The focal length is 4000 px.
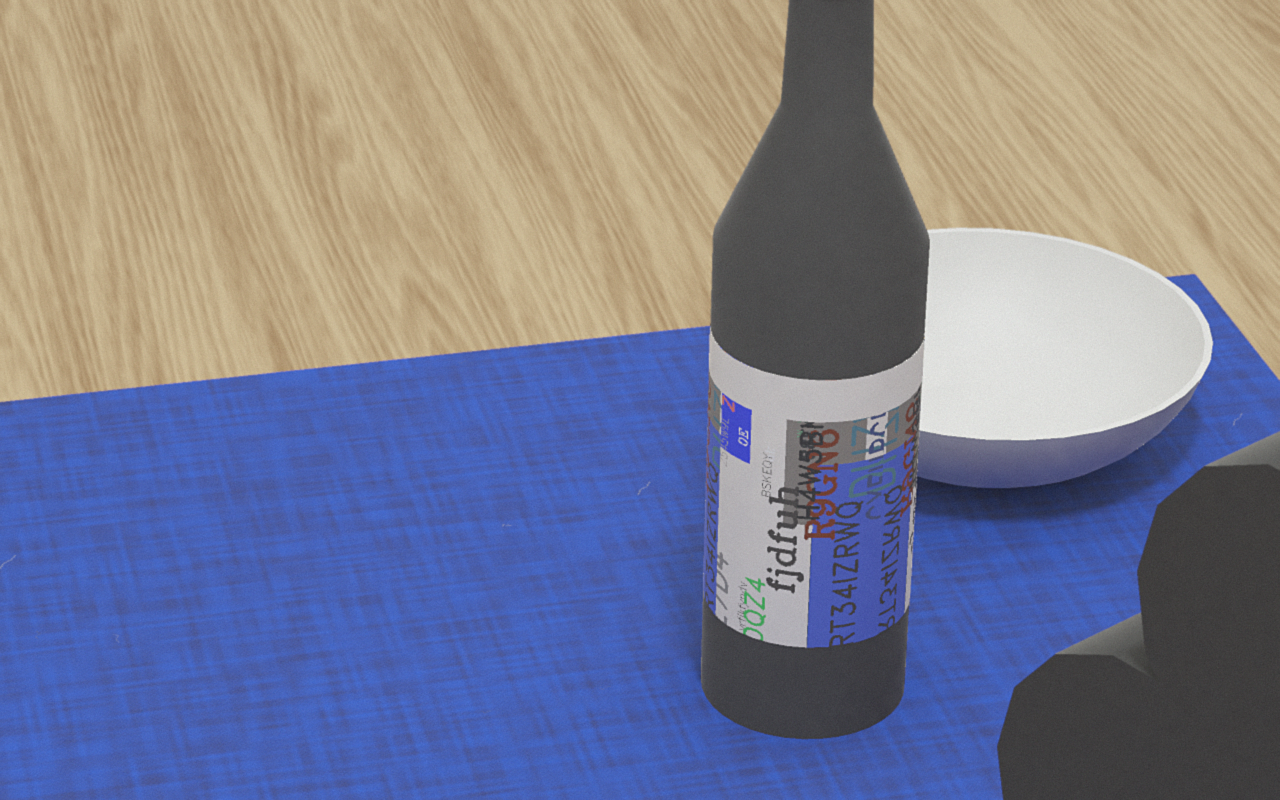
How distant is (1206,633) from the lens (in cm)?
106.4

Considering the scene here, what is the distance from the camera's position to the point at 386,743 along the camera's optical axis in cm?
145.1

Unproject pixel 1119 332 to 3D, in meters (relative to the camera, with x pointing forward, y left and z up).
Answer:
(1.679, -0.201, 0.028)

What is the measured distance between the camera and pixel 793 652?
1440 mm

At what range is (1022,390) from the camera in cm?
167.7

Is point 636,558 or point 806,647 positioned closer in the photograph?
point 806,647

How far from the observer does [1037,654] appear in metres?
1.509

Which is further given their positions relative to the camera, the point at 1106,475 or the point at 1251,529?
the point at 1106,475

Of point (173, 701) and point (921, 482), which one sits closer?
point (173, 701)

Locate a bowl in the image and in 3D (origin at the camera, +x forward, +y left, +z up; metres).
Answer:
(1047, 358), at (1.690, -0.172, 0.018)

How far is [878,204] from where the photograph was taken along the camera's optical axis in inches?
53.89

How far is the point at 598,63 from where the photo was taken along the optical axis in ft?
11.774

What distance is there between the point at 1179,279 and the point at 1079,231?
60.94 inches

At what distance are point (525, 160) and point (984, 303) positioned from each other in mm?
1737

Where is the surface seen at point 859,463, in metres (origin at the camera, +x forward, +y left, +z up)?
(1.404, -0.077, -0.022)

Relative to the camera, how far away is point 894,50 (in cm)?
362.3

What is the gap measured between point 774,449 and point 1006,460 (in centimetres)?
18.6

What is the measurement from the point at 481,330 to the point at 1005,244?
147.4cm
